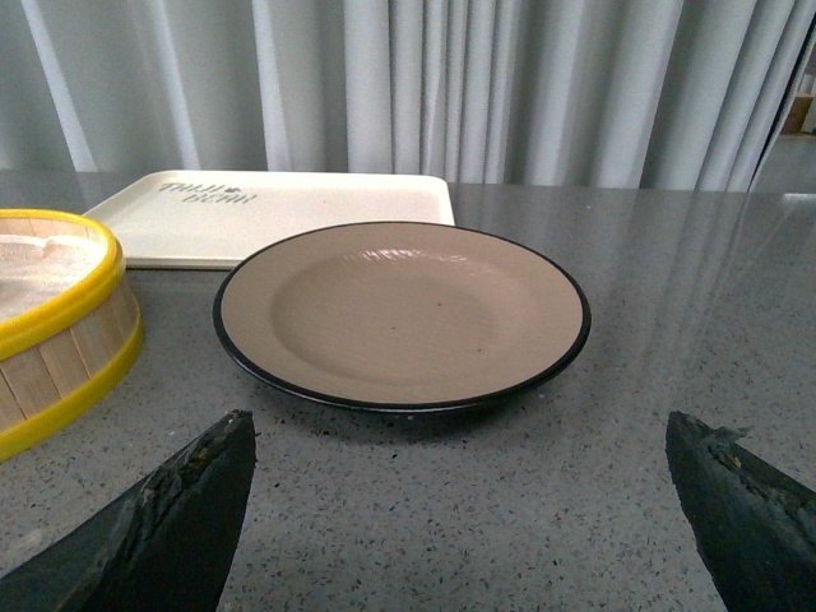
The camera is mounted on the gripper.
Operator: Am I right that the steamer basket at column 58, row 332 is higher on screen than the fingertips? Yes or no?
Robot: Yes.
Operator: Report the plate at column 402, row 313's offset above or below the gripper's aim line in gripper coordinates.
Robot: The up/down offset of the plate at column 402, row 313 from the tool axis, in the end effector's frame, is 102 millimetres down.
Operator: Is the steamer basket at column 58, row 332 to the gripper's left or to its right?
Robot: To bring the tool in line with the steamer basket at column 58, row 332, nudge it left.
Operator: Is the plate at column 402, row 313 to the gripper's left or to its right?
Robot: To bring the tool in line with the plate at column 402, row 313, nudge it left.
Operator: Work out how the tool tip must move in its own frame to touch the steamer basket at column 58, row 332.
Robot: In gripper coordinates, the offset from the fingertips to the steamer basket at column 58, row 332 is 188 millimetres to the left, 68 millimetres down and 142 millimetres forward.
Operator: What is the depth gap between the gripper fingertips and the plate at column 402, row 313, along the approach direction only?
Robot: Along where the gripper points, the separation between its tips and the plate at column 402, row 313 is 219 millimetres.
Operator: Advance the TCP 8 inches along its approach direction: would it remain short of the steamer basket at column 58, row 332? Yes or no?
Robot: no
